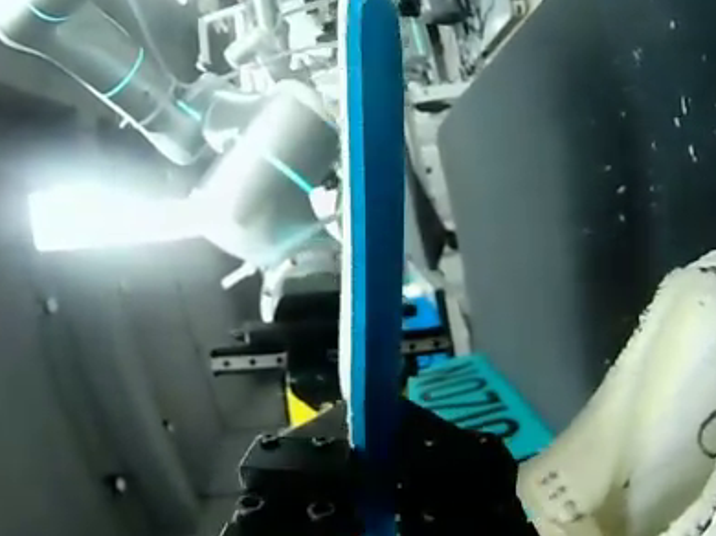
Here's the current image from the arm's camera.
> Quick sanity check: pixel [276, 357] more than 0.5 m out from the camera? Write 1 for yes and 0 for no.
0
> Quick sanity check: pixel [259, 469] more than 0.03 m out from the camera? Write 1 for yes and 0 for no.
1
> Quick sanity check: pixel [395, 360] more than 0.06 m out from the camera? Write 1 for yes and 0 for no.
1
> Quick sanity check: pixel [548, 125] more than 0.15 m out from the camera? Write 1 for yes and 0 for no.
1
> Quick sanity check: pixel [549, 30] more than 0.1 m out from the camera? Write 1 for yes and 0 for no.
1
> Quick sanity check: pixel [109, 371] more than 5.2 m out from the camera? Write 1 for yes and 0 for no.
0
